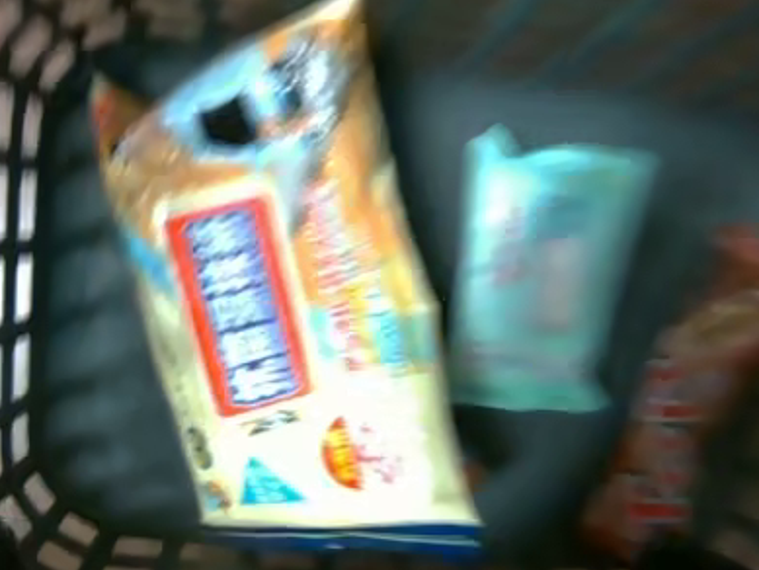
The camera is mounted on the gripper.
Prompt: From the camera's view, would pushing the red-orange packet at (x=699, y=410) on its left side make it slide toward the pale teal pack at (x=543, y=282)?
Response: no

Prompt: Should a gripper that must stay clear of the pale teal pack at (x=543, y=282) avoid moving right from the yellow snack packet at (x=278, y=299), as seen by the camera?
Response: yes

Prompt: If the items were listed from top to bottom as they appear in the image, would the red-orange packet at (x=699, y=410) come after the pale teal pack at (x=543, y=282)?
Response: yes

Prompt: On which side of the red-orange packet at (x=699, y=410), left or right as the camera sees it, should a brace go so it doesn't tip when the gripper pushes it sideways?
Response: right

